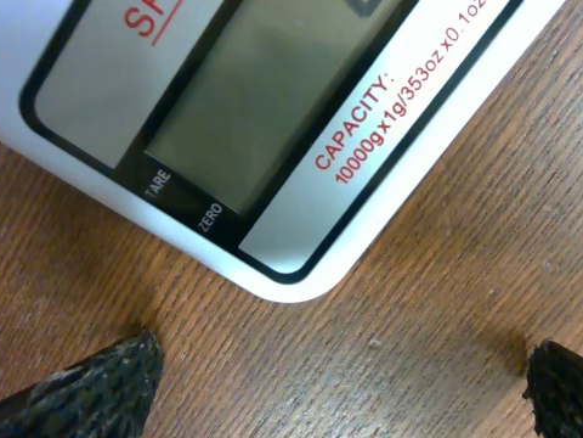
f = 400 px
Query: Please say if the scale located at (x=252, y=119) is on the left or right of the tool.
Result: left
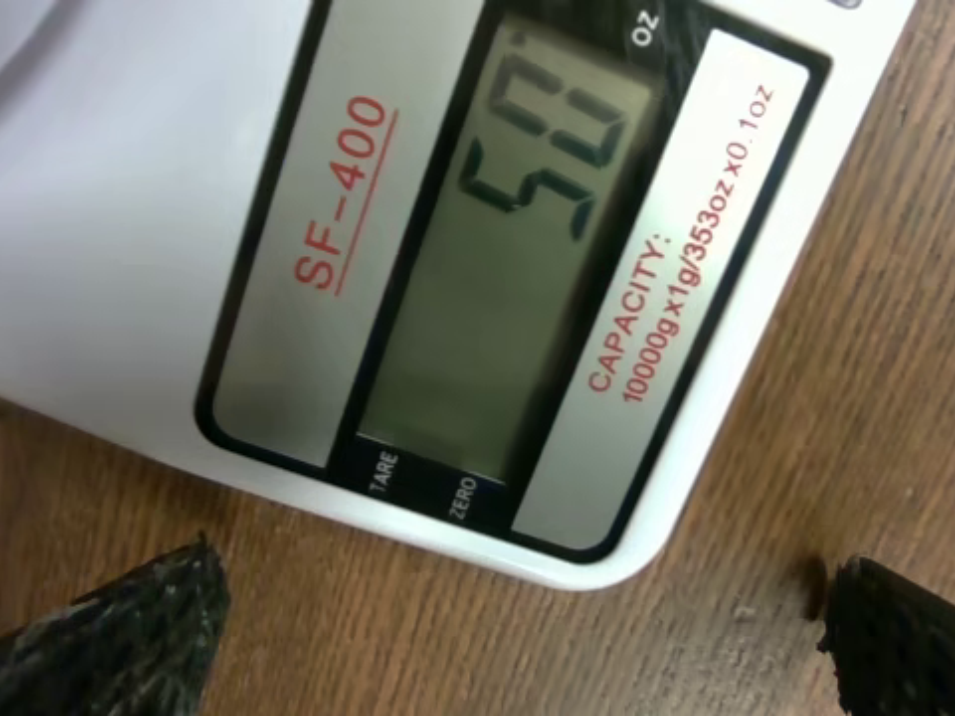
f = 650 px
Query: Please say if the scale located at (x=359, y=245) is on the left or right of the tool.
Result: left
